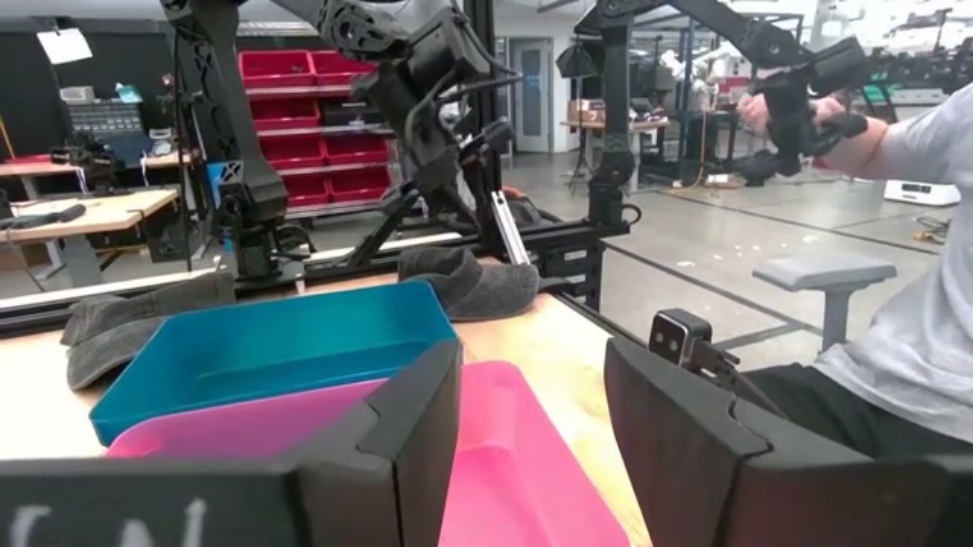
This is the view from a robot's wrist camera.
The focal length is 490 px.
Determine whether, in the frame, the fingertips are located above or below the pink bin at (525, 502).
The fingertips appear above the pink bin at (525, 502) in the frame.
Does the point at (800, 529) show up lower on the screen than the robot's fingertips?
Yes.
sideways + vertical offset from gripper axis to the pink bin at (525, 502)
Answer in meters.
It's 0.012 m right and 0.193 m down.
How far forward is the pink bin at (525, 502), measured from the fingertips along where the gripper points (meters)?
0.157 m ahead.
